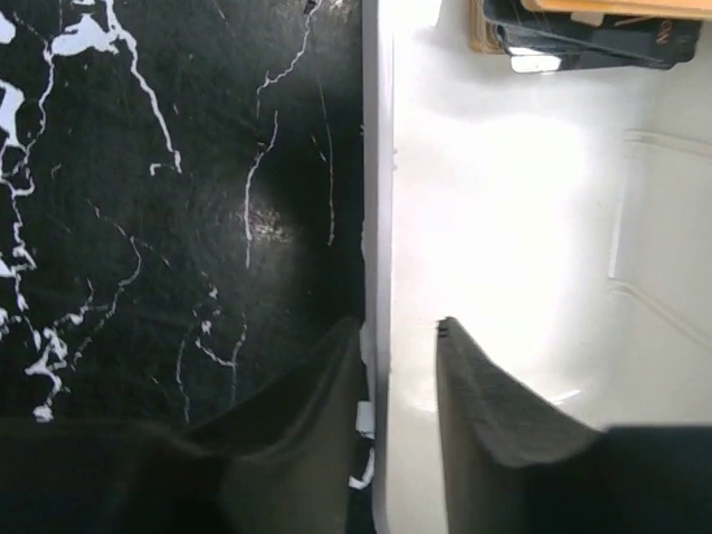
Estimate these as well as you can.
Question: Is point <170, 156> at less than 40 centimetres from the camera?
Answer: yes

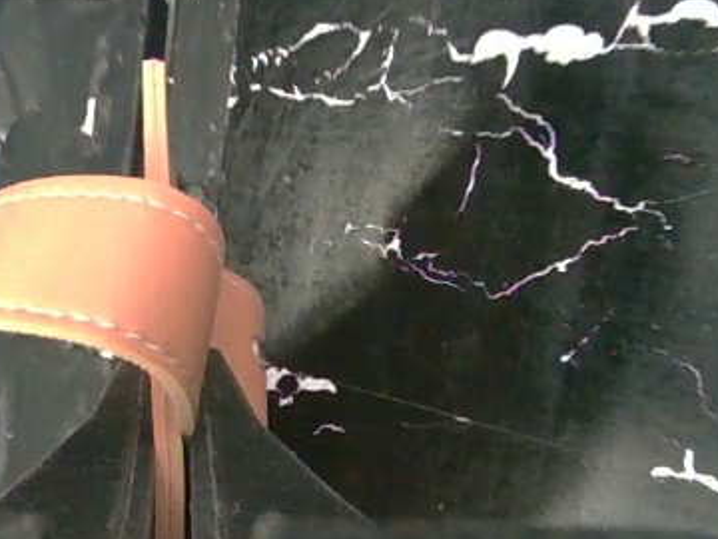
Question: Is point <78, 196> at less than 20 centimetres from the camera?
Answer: yes

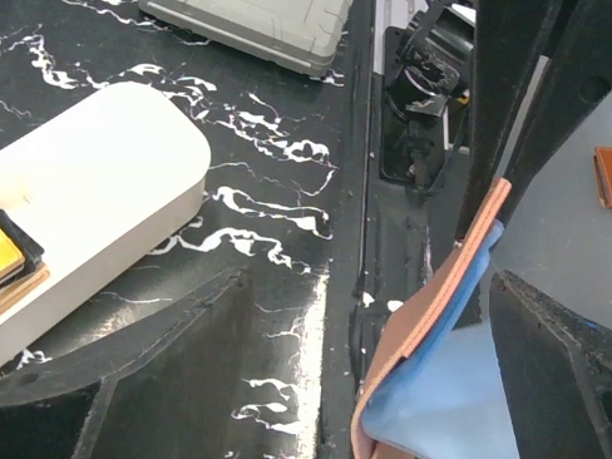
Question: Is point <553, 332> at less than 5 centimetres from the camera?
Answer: no

